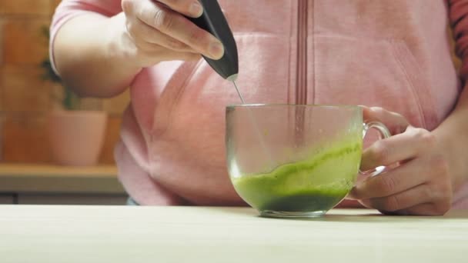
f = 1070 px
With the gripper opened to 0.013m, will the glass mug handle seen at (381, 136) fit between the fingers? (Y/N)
N.
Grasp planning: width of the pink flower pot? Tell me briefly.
The true width of the pink flower pot is 0.115m.
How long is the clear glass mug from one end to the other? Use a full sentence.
From one end to the other, the clear glass mug is roughly 0.129m.
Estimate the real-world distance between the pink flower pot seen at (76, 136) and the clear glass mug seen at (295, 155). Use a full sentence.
Taking depth into account, the pink flower pot seen at (76, 136) and the clear glass mug seen at (295, 155) are 1.081m apart.
